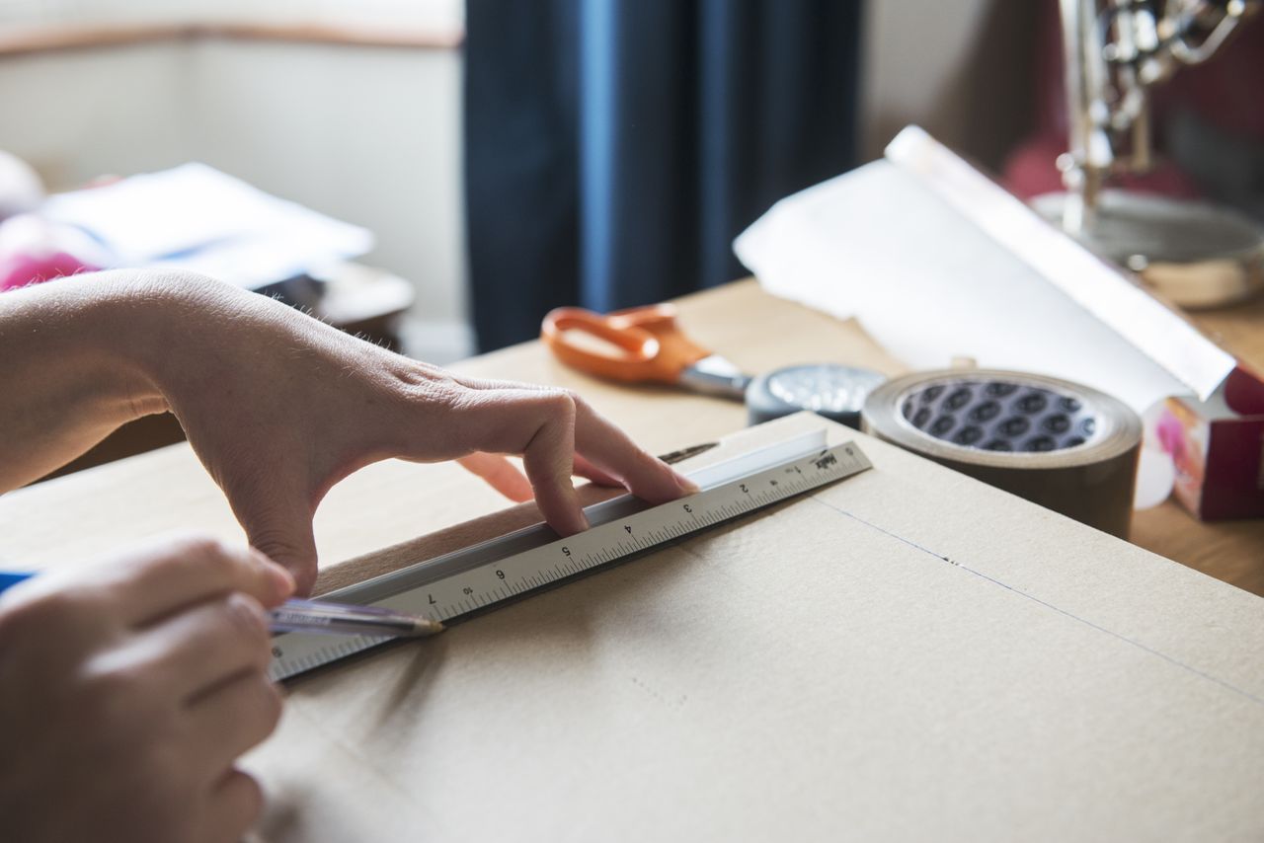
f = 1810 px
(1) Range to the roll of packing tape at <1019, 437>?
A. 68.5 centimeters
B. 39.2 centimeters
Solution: A
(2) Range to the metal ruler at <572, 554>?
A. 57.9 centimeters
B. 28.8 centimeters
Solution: A
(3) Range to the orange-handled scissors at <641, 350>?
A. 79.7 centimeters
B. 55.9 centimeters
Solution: A
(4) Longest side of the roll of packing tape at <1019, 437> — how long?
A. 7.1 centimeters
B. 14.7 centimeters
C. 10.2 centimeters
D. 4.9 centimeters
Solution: C
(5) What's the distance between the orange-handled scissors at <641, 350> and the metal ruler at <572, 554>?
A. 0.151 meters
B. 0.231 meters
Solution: B
